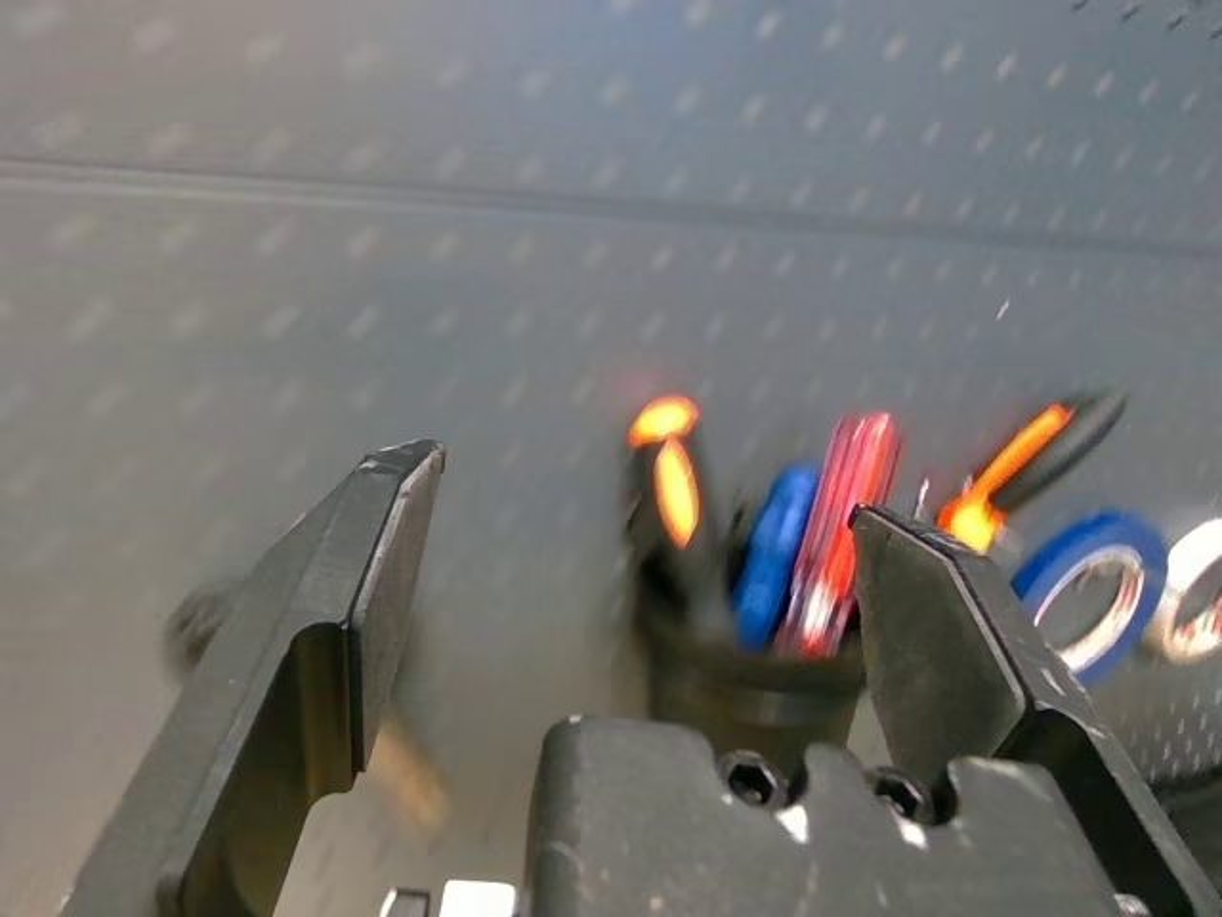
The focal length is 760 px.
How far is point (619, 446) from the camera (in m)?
0.274
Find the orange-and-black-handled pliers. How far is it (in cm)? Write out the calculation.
Location: (1062, 434)
Opposite edges: (1012, 438), (1053, 481)
Apparent size = √((1053 − 1012)² + (481 − 438)²) = 59 px
Actual size ≈ 2.5 cm
Distance = focal length × actual size / apparent size = 760 × 2.5 / 59 = 32.2 cm
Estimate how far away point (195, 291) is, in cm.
21.4
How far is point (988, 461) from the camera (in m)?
0.333
